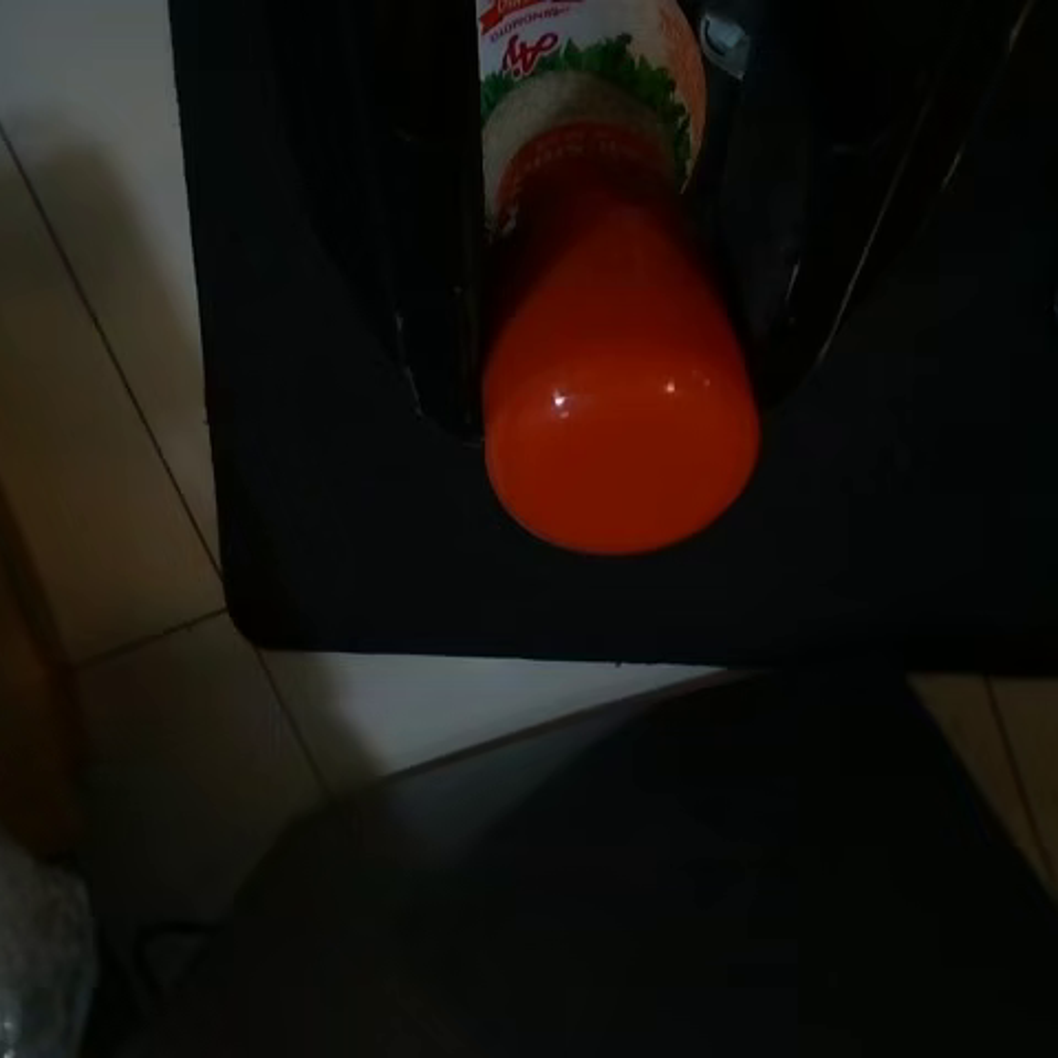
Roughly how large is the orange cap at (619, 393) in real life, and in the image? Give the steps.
Physical span: about 3.7 cm
Edges: (610, 182), (627, 552)
Span in pixels = sqrt((627 - 610)^2 + (552 - 182)^2) = 370 px
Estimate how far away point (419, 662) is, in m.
0.785
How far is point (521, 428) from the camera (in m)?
0.074
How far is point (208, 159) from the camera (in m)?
0.680
